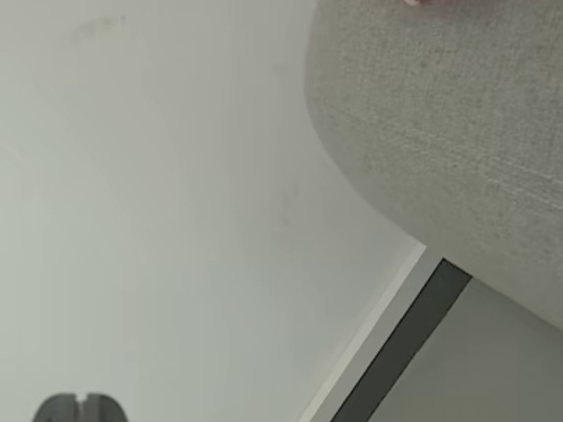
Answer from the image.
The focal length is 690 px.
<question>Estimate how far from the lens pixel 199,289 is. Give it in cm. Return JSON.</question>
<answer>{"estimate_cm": 62.3}</answer>
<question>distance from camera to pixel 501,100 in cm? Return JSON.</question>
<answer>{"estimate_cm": 28.6}</answer>
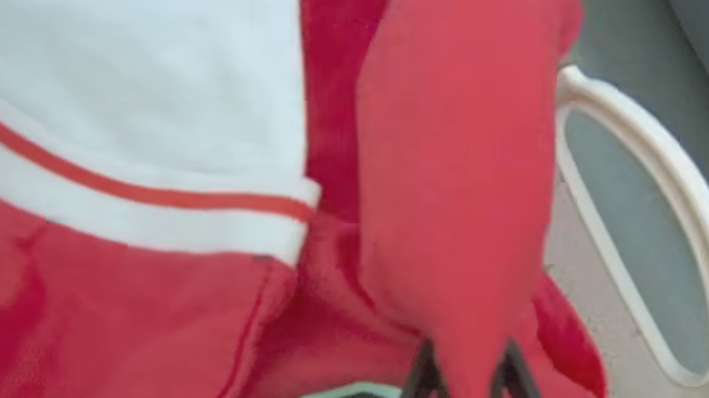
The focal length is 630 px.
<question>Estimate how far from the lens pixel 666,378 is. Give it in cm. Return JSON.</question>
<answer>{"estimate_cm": 18.4}</answer>
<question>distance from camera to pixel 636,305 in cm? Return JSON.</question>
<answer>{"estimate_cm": 19.2}</answer>
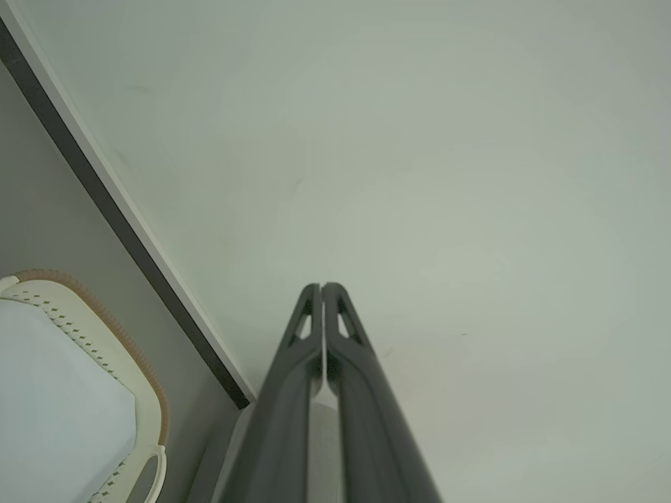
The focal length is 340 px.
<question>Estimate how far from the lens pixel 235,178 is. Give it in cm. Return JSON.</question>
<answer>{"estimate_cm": 57.2}</answer>
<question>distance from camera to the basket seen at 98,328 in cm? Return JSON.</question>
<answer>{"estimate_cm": 41.0}</answer>
